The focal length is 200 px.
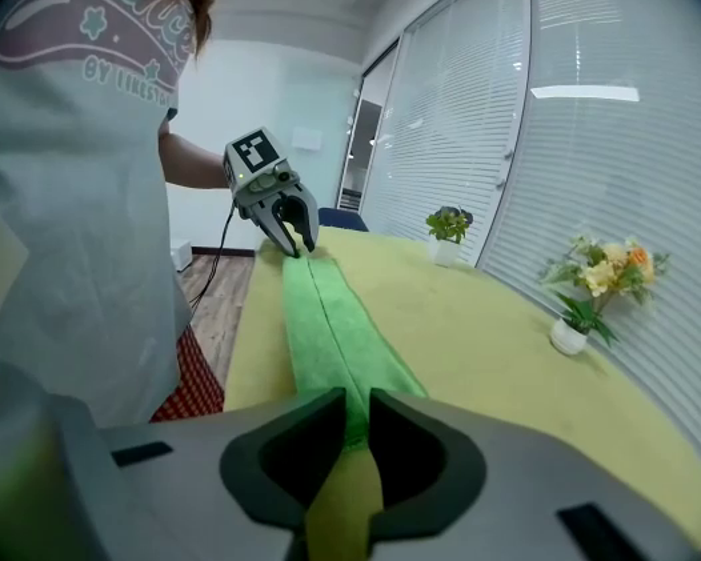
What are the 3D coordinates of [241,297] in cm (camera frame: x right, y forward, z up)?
(-83.2, 143.3, -12.7)

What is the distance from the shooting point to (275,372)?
13.3 cm

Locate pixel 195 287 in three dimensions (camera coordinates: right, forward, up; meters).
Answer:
(-1.328, 1.482, -0.045)

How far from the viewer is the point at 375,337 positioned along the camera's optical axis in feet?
0.524

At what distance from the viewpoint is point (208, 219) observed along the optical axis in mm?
1915

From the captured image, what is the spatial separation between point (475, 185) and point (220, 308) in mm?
1576

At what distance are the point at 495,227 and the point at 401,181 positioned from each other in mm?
647

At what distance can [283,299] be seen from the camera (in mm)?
204

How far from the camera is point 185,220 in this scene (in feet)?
6.007

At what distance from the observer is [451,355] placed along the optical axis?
178 mm

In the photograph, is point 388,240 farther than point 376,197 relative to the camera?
No

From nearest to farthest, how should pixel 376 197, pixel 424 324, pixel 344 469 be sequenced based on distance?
1. pixel 344 469
2. pixel 424 324
3. pixel 376 197

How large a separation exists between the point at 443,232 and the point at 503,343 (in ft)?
1.085

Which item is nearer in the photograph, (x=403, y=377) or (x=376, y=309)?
(x=403, y=377)

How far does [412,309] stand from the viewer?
0.247m

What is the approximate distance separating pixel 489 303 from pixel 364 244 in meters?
0.319

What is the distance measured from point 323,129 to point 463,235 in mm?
2105

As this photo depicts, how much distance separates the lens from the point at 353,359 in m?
0.135

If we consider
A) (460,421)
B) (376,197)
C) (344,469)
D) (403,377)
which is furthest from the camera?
(376,197)

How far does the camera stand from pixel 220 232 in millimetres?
2024

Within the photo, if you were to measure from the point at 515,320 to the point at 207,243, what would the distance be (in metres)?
2.637

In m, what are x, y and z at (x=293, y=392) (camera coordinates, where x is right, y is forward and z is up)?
(-0.039, 0.123, -0.076)

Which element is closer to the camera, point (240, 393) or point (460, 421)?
point (460, 421)
